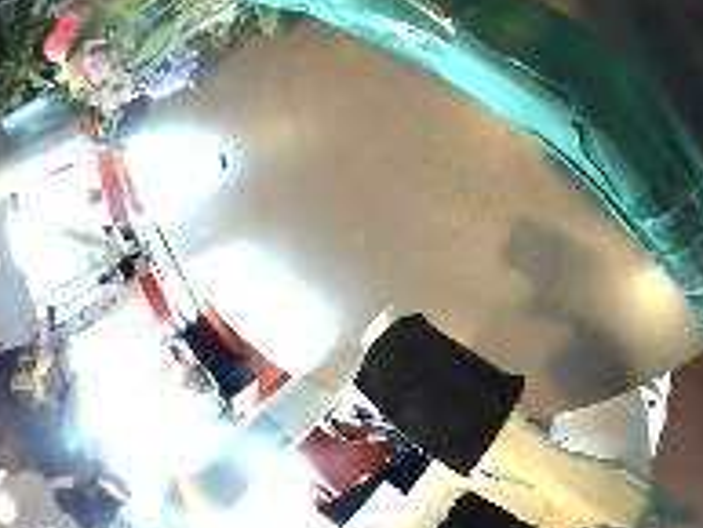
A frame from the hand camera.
Prompt: Range to pixel (322, 118)?
[a] 0.279m [b] 0.085m [c] 0.154m
Response: [c]

Prompt: What is the depth value of pixel (326, 336)?
[a] 0.930m [b] 0.139m [c] 0.261m [d] 0.493m
Response: [c]

Prompt: Does the camera see pixel (180, 249) at a greater distance than pixel (347, 289)?
[a] Yes [b] No
Response: [a]

Prompt: What's the length of the vector from pixel (326, 336) to pixel (322, 118)?
[a] 0.093m [b] 0.190m
Response: [b]

Prompt: What's the z-distance of pixel (267, 442) from the camera?
[a] 0.222m [b] 0.385m
Response: [b]

Prompt: Depth-wise, pixel (533, 318) or pixel (180, 132): which comes first?
[a] pixel (180, 132) [b] pixel (533, 318)
Response: [b]

